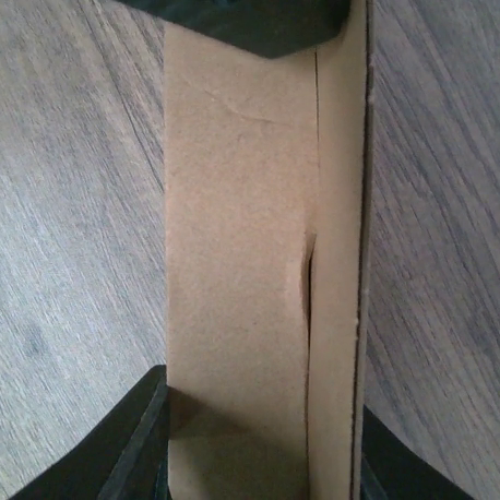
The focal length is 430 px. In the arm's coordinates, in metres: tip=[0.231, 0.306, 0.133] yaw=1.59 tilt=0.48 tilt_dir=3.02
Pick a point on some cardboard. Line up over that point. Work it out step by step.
Cardboard: at (269, 137)
Where the gripper would land: (240, 391)
Error right in the image ≈ 0.004 m
Error up in the image ≈ 0.053 m
Image right, in the arm's axes = (cos(yaw), sin(yaw)) = (cos(1.59), sin(1.59)) = (-0.019, 1.000)
Image up, in the arm's axes = (-sin(yaw), cos(yaw)) = (-1.000, -0.019)
Move = error right · image right + error up · image up = 0.004 · (-0.019, 1.000) + 0.053 · (-1.000, -0.019) = (-0.053, 0.003) m
Goal = tip + move = (0.231, 0.306) + (-0.053, 0.003) = (0.178, 0.309) m
Distance to move = √((-0.053)² + 0.003²) = 0.053 m
Lined up already (within 0.02 m)? 0.053 ≥ 0.02, so no
